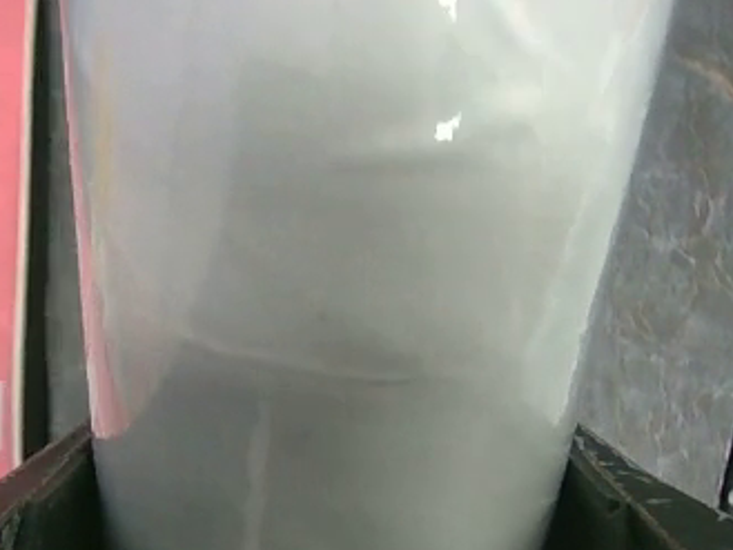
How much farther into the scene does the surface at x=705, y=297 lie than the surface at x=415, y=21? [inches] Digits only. 12.0
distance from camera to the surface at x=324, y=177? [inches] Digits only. 2.9
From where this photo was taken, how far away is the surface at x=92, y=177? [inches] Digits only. 3.3
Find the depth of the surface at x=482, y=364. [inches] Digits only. 3.3
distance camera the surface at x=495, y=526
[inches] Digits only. 3.8
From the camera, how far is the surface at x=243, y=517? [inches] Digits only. 3.6
